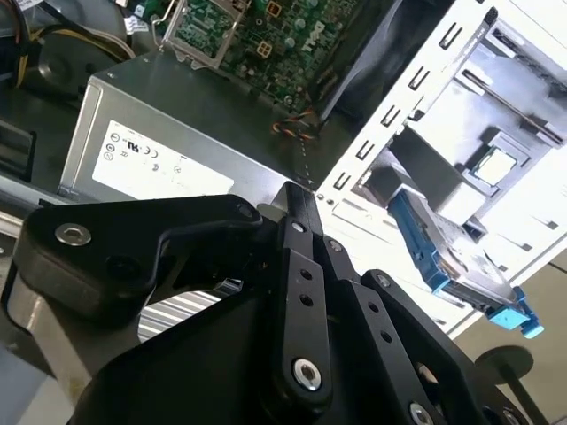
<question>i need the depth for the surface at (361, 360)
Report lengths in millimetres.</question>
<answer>Approximately 77 mm.</answer>
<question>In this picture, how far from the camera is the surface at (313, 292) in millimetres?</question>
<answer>The surface at (313, 292) sits about 86 mm away.</answer>
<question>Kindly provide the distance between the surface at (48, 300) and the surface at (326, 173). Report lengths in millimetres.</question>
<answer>Approximately 161 mm.</answer>
